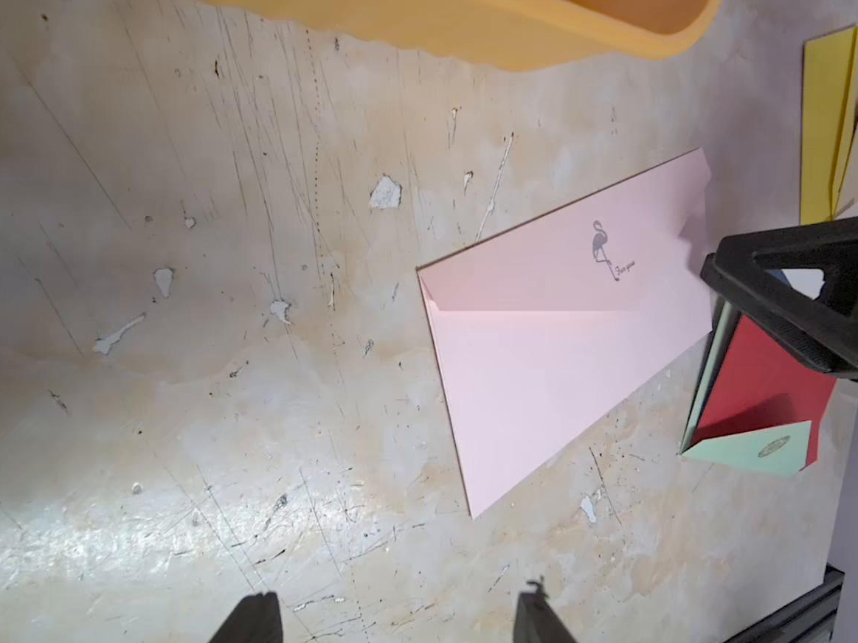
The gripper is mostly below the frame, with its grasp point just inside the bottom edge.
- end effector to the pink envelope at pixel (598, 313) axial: 0.177 m
